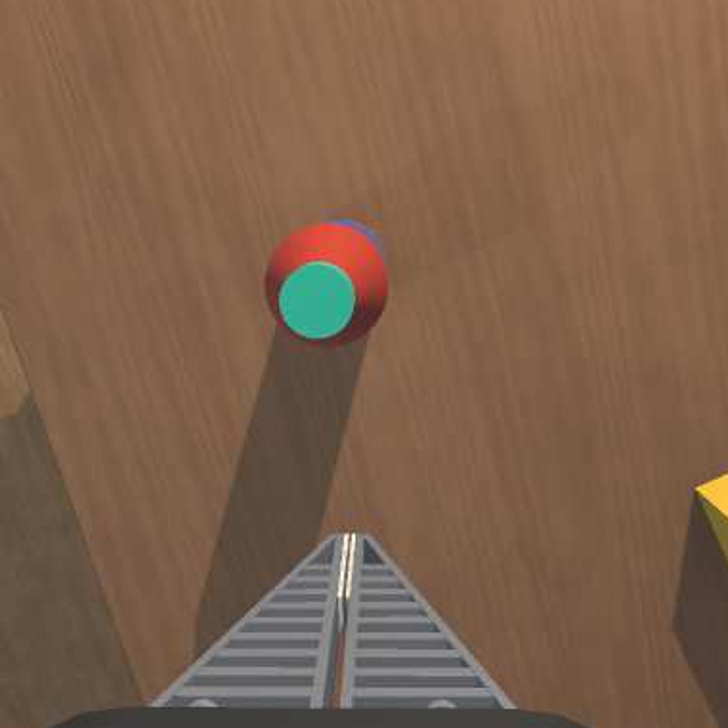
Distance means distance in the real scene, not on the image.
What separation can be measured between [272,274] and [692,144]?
11.17 inches

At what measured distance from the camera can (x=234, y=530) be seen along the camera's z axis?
0.462m

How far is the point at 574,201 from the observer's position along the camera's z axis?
0.402 meters

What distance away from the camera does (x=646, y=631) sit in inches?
18.65

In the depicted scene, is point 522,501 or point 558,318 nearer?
point 558,318

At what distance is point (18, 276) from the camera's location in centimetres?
42.2

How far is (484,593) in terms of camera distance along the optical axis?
46.9cm

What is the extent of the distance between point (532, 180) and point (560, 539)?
247mm

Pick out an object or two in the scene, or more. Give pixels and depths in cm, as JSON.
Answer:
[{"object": "bottle", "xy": [325, 287], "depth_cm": 25.4}]

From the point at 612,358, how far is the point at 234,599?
31.3 cm

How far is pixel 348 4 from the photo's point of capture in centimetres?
37.6

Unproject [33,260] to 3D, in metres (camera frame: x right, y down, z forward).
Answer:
(-0.217, -0.068, 0.419)

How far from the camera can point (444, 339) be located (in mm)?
426

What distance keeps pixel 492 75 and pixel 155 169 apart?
0.220 meters

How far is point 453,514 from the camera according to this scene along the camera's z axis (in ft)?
1.495

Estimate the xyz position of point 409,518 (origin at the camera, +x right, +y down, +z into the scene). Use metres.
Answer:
(0.032, 0.107, 0.457)
